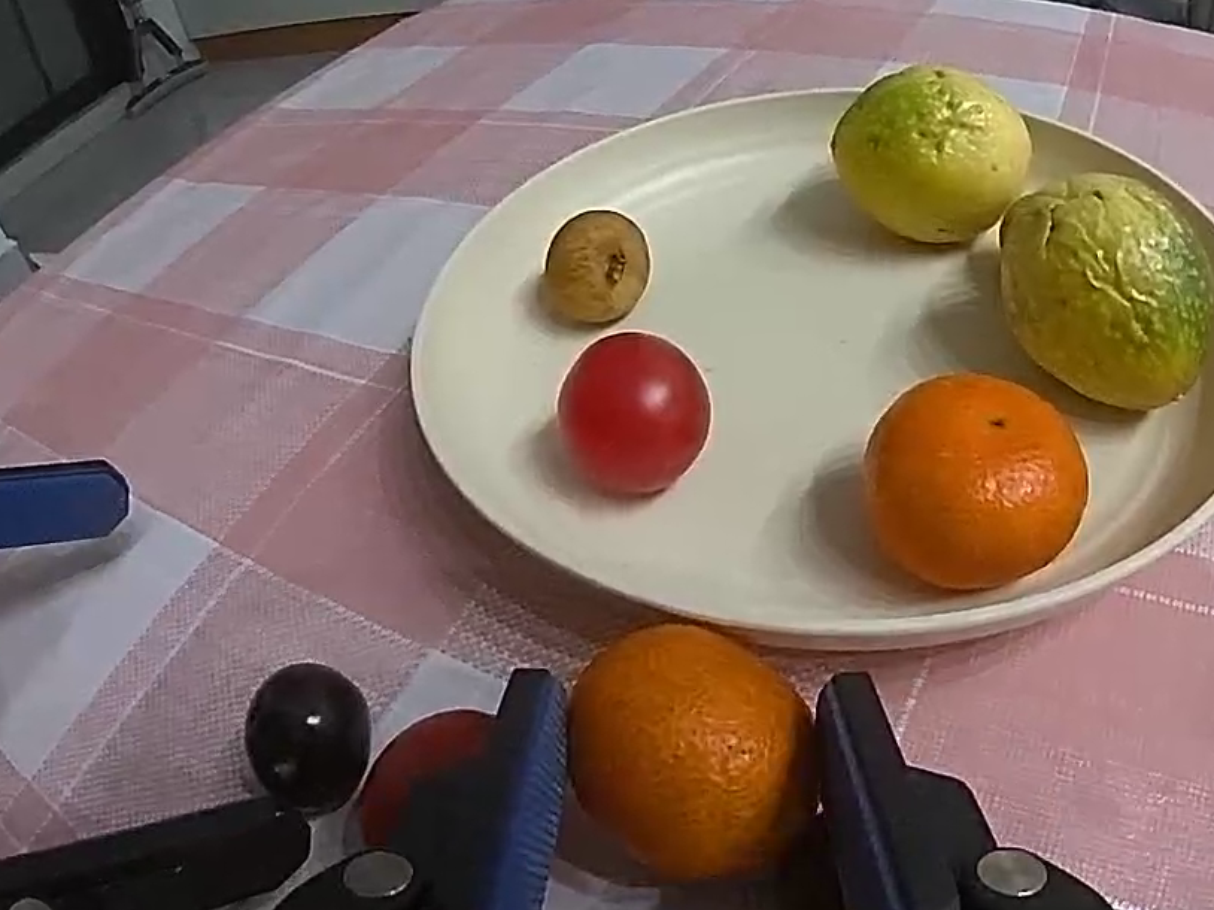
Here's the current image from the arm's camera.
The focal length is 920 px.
Prompt: To make the orange at column 976, row 479's bounding box enclose the dark plum as well, do you extend it on the left or right side?
Response: left

Prompt: If this photo were rotated 180 degrees, which would then sit nearer the top edge, the dark plum or the red tomato at column 633, row 412?
Response: the dark plum

Prompt: Suppose the dark plum gets bumped leftward in the photo. Does that move it toward the centre?
Response: no

Prompt: Is it false or true that the orange at column 976, row 479 lies on the side of the red tomato at column 633, row 412 opposite the right?
Response: false

Prompt: If the cream plate at column 797, row 345 were slid straight up to the top edge of the photo, would it still be in the left half?
Response: no

